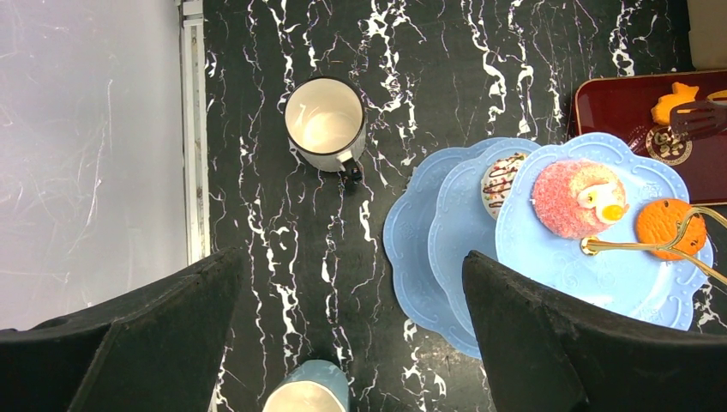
Estimate how far the pink cake @ x=579, y=197 sits to the left or right of the gripper tips.
1: left 5.7 in
2: right 5.7 in
Answer:
2
how far forward must the claw go to be level with the silvery-beige cup @ x=324, y=124
1: 20.7 in
2: 40.4 in
3: 5.5 in
4: 10.6 in
Answer:
4
How far does the orange donut @ x=670, y=227 lie from the point of view of this shot?
1: 36.6 in
2: 5.3 in
3: 19.2 in
4: 10.1 in
Answer:
4
Along the approach direction, how far must the gripper still advance to reach the pink cake @ x=579, y=197?
1: 5.9 in
2: 2.9 in
3: 0.7 in
4: 1.4 in
Answer:
2
Sideways, where's the silvery-beige cup @ x=324, y=124 compared to the fingertips?
1: right 1.4 in
2: left 1.4 in
Answer:
2
How far must I translate sideways so my jaws align with the orange donut @ x=670, y=227?
1: right 8.7 in
2: left 8.7 in
Answer:
1
